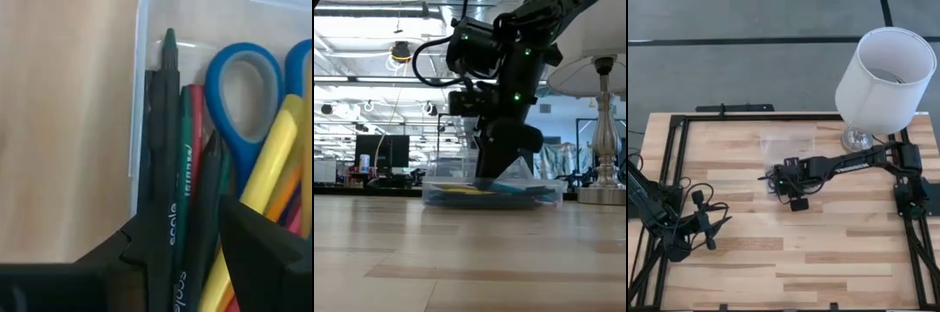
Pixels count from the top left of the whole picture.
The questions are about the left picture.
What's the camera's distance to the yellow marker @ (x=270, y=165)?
12.3 cm
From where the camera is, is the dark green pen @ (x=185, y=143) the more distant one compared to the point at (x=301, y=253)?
Yes
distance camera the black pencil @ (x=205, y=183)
12.3 cm
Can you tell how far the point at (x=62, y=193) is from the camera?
12.9 cm
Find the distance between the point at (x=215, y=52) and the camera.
14.0 cm
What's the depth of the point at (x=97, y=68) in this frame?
13.0 cm
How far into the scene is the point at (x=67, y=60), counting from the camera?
12.8 cm
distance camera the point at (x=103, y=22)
13.0 cm
